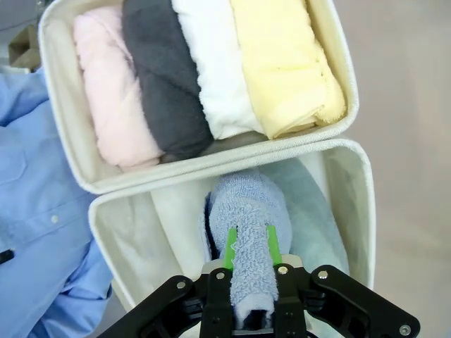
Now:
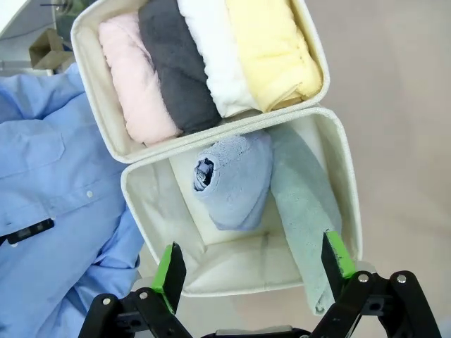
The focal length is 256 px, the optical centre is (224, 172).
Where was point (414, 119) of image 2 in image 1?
[423, 148]
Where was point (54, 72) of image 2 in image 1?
[31, 72]
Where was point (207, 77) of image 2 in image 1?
[200, 89]
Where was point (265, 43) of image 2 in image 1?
[279, 52]
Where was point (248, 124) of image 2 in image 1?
[255, 155]
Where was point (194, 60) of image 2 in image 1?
[186, 67]
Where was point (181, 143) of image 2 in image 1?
[166, 174]
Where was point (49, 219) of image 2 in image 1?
[8, 250]
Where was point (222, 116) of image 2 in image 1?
[215, 138]
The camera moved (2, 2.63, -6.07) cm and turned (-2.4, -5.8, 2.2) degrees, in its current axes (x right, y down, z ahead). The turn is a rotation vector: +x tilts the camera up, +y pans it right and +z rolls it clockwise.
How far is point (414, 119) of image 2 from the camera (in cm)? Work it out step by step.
Same point in image 1: (423, 148)
Lens distortion: too large to triangulate
Estimated depth ≈ 33.5 cm
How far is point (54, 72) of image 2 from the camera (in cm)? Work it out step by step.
Same point in image 1: (31, 72)
Lens distortion: too large to triangulate
Estimated depth ≈ 149.6 cm
